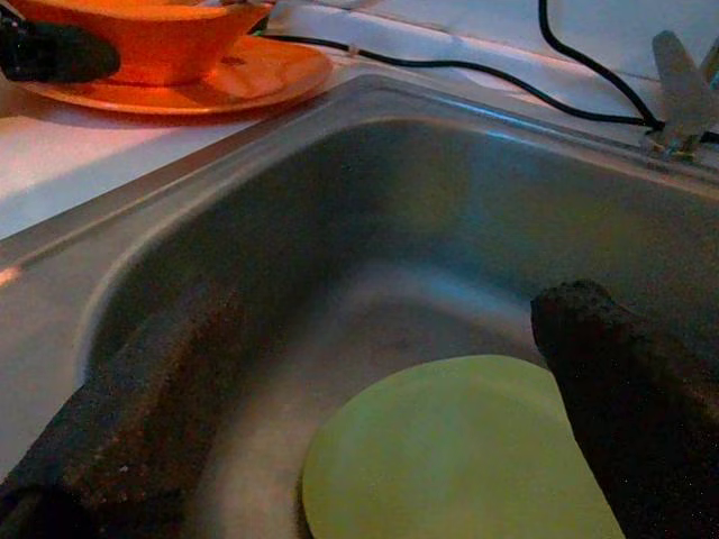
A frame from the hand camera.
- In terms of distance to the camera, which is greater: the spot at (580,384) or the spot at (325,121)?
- the spot at (325,121)
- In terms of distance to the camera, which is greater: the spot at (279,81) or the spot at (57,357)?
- the spot at (279,81)
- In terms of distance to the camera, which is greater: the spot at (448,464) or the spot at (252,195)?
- the spot at (448,464)
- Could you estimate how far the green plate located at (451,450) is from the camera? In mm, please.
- 307 mm
